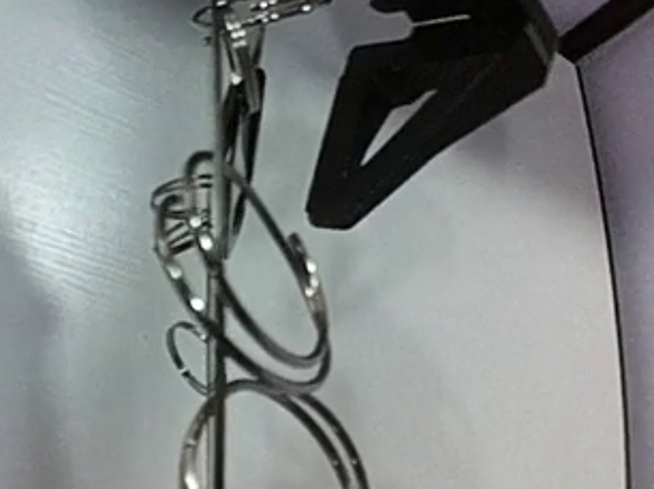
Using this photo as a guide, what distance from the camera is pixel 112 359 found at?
39.9 cm

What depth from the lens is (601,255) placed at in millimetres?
762

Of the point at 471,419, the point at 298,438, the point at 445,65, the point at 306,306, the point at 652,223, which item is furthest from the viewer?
the point at 652,223

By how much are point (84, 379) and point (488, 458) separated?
321 millimetres

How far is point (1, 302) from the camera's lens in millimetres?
370

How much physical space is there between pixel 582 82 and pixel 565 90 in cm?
8.8

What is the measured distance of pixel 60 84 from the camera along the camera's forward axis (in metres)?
0.439

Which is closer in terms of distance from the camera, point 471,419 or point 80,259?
point 80,259

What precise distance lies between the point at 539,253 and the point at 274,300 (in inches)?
12.48

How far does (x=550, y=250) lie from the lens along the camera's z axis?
2.293 ft

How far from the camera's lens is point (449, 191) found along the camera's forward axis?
0.635 m

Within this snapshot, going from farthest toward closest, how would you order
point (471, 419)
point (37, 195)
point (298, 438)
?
point (471, 419) → point (298, 438) → point (37, 195)

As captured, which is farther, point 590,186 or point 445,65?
point 590,186

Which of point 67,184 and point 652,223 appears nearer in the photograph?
point 67,184

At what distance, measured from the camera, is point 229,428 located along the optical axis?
1.402 feet

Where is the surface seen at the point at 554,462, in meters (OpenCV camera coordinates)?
(0.198, 0.188, 0.596)

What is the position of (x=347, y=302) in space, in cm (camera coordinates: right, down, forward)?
(1.4, 4.1, 51.8)

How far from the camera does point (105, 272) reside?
1.361ft

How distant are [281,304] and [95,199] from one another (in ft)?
0.459

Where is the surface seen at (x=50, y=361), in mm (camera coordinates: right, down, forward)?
(-149, 66, 376)

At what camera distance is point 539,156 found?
0.751 m

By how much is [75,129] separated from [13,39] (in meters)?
0.074

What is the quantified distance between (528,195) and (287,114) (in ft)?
0.943
